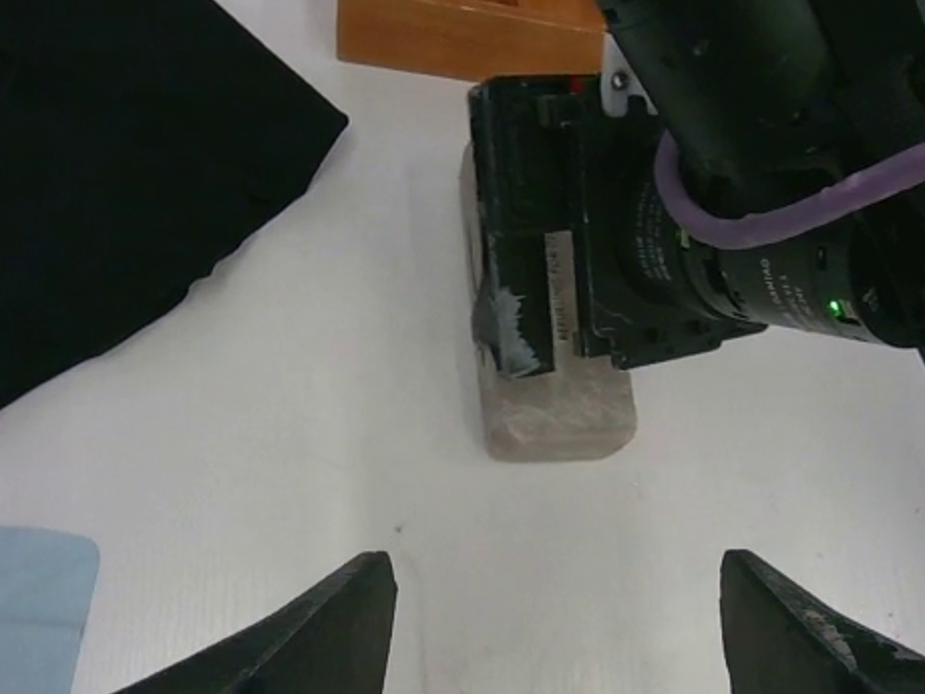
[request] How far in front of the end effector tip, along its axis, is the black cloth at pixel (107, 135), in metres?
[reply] 0.238 metres.
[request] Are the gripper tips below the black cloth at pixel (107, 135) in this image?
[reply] Yes.
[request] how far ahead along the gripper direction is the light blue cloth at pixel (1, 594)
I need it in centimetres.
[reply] 7.7 centimetres.
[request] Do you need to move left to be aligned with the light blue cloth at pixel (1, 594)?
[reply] Yes.
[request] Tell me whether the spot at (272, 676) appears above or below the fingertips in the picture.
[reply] Below.
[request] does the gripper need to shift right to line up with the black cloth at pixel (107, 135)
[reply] No.
